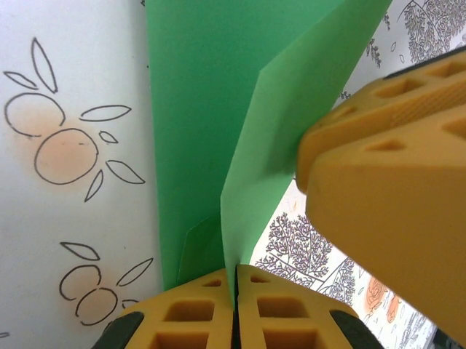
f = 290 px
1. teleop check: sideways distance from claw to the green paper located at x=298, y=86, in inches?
right: 0.5 inches
